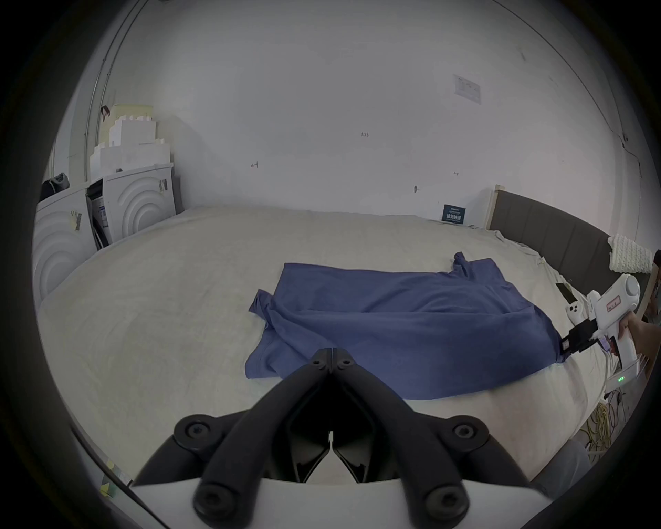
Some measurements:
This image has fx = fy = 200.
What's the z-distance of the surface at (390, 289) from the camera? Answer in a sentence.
It's 0.39 metres away.

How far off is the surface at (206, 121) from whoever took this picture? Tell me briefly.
Around 0.87 metres.

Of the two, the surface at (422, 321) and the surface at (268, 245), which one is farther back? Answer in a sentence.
The surface at (268, 245), it's more distant.

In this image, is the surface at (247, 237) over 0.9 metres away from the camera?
no

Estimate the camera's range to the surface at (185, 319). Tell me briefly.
About 0.27 metres from the camera.

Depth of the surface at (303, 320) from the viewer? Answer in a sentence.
It's about 0.28 metres away.

